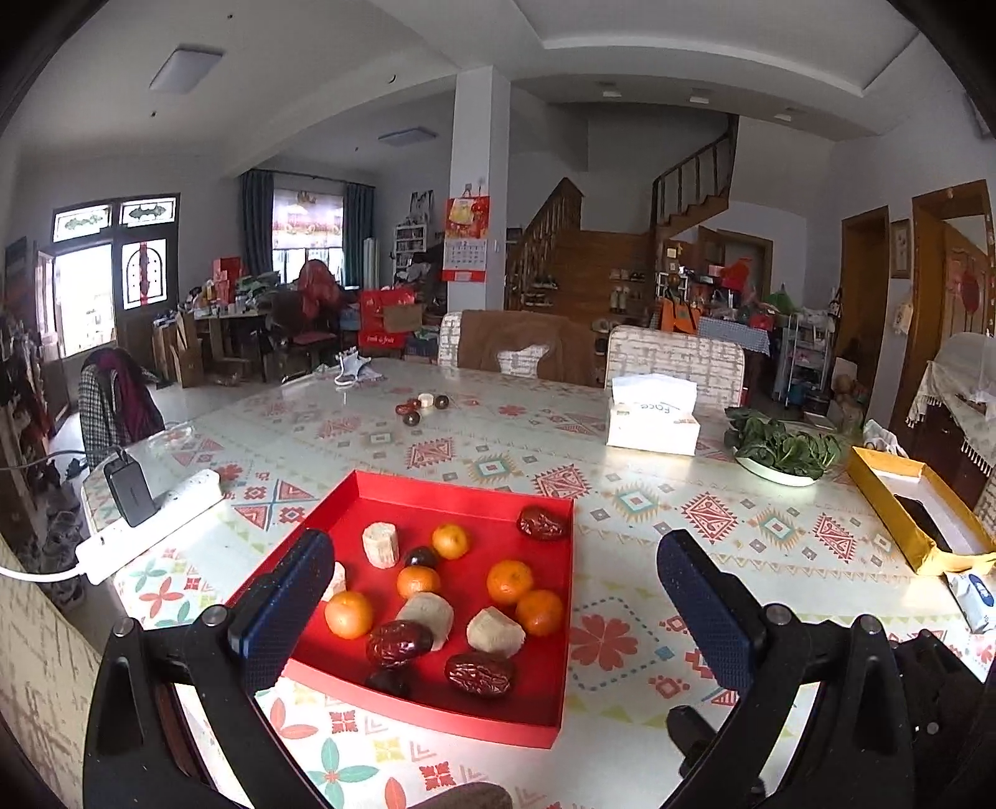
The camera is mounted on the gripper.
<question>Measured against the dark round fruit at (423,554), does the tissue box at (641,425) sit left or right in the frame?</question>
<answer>right</answer>
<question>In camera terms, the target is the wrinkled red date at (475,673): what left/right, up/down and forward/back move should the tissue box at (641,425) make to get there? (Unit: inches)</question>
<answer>8.8 inches left, 5.7 inches down and 13.2 inches back</answer>
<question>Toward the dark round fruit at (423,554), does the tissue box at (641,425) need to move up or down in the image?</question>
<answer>down</answer>
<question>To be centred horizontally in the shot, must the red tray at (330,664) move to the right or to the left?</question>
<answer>right</answer>
